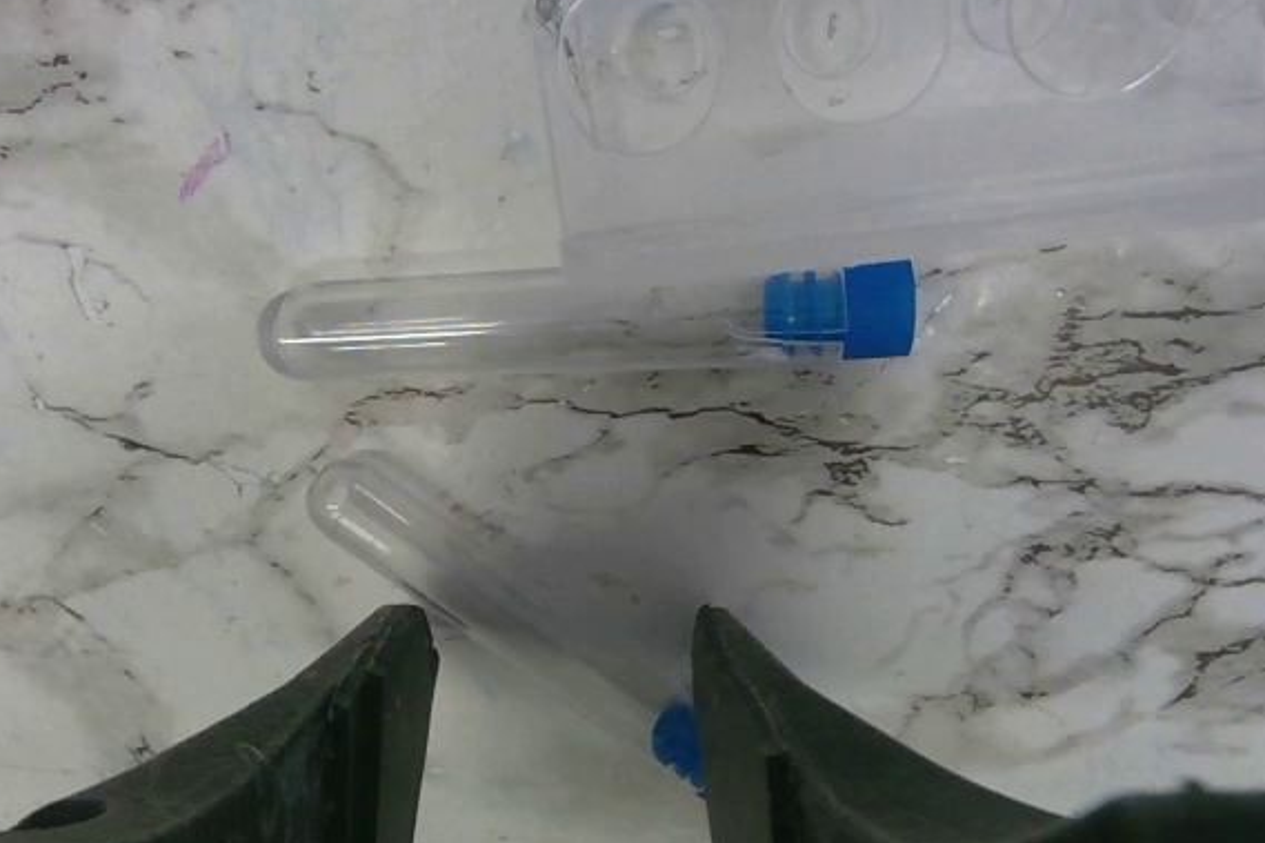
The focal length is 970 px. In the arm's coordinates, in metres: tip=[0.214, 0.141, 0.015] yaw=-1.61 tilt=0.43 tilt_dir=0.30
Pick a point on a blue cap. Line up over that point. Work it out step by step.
Blue cap: pixel (845, 308)
Where the gripper would land: (563, 611)
Gap right in the image ≈ 0.037 m
Gap up in the image ≈ 0.053 m
Image right, in the arm's axes = (cos(yaw), sin(yaw)) = (cos(-1.61), sin(-1.61)) = (-0.039, -0.999)
Image up, in the arm's axes = (-sin(yaw), cos(yaw)) = (0.999, -0.039)
Move = gap right * image right + gap up * image up = 0.037 * (-0.039, -0.999) + 0.053 * (0.999, -0.039) = (0.052, -0.039) m
Goal = tip + move = (0.214, 0.141) + (0.052, -0.039) = (0.266, 0.102) m
Length of the move = sqrt(0.052^2 + (-0.039)^2) = 0.065 m
Lined up before moving (within 0.02 m)? 0.065 >= 0.02, so no
